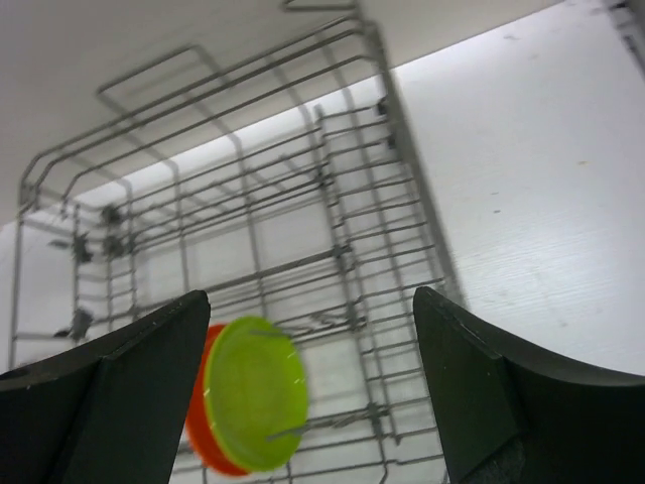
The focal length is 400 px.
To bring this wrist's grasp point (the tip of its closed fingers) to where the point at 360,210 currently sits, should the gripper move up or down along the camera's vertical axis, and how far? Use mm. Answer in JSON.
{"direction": "up", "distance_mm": 64}

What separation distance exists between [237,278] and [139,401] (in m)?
0.459

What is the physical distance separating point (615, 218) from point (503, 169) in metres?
0.126

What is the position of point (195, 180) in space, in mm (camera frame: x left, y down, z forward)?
(198, -98, 609)

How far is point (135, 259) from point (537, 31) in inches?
25.32

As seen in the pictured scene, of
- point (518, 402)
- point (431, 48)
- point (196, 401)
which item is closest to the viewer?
point (518, 402)

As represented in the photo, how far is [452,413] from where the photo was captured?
106mm

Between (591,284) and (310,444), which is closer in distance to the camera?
(591,284)

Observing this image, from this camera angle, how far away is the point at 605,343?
399 millimetres

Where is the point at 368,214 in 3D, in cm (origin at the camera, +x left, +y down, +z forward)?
(-5.6, -3.9, 50.7)

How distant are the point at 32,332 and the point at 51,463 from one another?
2.403ft

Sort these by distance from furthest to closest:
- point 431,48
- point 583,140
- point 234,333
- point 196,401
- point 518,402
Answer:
point 431,48 → point 583,140 → point 234,333 → point 196,401 → point 518,402

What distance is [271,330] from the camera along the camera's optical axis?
448 mm

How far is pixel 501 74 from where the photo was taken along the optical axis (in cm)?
50.2

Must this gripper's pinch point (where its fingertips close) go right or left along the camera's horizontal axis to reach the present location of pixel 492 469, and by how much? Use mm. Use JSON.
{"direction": "right", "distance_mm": 40}

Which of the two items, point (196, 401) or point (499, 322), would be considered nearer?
point (196, 401)

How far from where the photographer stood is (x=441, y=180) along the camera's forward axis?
0.490m

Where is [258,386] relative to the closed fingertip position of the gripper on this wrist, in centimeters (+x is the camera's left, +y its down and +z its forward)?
(6.5, 13.1, 27.3)

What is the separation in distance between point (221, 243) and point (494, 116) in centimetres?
39.8

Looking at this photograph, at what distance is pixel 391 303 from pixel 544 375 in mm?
408

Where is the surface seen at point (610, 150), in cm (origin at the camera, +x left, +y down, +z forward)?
(-32.0, -10.5, 44.0)

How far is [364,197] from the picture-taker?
1.690 ft

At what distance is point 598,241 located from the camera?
42.2cm

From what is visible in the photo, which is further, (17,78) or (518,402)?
(17,78)

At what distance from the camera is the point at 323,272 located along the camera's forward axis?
0.507 meters

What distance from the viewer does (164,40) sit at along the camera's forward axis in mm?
438

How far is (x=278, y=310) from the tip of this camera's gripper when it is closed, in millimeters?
376
